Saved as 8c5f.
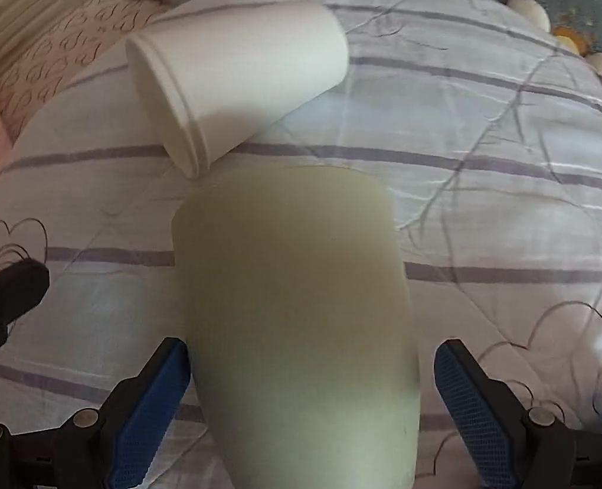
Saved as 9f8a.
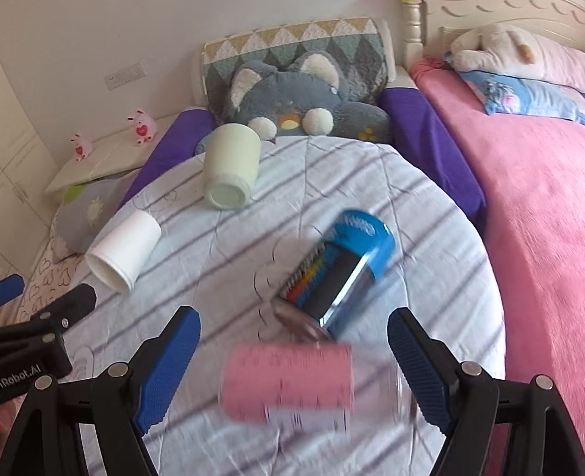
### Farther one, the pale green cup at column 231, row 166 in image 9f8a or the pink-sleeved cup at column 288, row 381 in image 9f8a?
The pale green cup is more distant.

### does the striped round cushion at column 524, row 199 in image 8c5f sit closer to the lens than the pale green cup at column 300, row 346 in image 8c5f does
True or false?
False

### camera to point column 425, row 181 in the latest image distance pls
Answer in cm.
Around 34.6 centimetres.

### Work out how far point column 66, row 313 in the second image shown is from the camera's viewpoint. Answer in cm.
12.0 centimetres, roughly.

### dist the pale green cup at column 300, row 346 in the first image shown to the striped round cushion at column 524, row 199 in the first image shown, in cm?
Close to 15.3 centimetres.

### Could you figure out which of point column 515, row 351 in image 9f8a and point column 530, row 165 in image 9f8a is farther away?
That's point column 530, row 165 in image 9f8a.

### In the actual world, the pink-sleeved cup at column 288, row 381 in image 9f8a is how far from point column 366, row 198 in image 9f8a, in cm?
I'd say 24.1 centimetres.

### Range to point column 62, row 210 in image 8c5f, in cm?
It's 17.3 centimetres away.

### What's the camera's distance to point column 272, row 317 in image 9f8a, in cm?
The depth is 26.9 centimetres.

